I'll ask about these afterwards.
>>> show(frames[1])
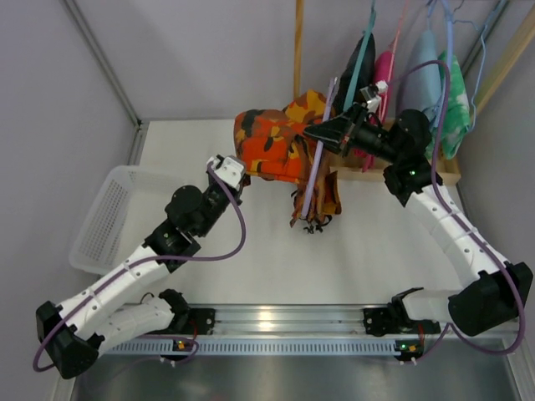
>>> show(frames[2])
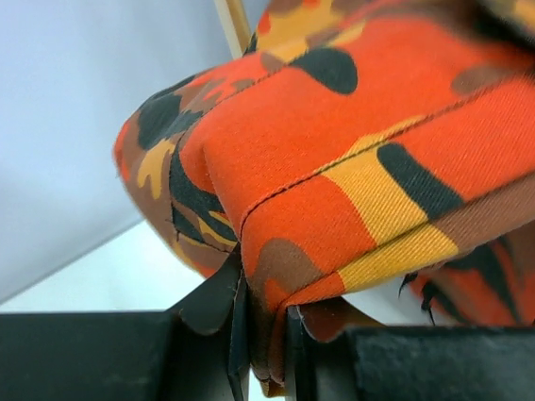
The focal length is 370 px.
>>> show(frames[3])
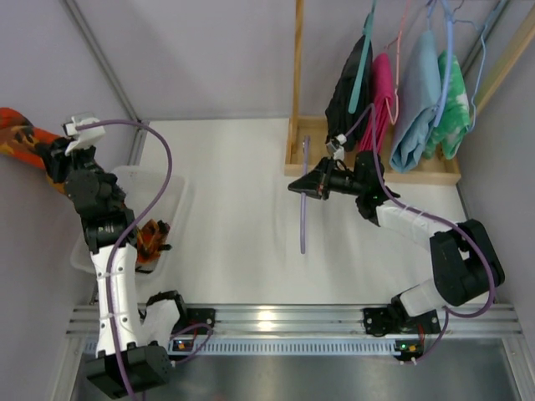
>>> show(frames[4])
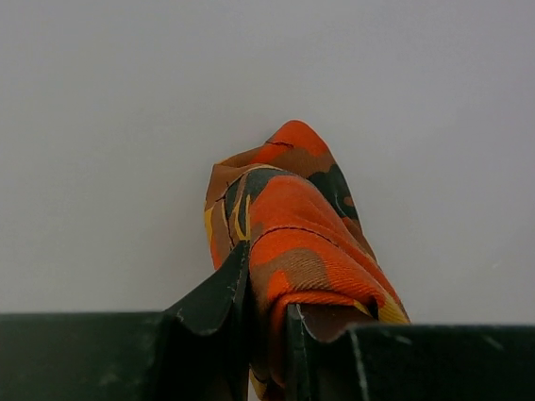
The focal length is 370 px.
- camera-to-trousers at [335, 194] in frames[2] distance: 100mm
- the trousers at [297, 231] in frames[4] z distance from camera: 115mm
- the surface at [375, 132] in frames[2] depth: 109mm
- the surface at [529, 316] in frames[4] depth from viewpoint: 482mm
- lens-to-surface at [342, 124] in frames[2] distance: 114mm
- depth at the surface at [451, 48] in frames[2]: 122mm
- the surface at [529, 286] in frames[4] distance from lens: 468mm
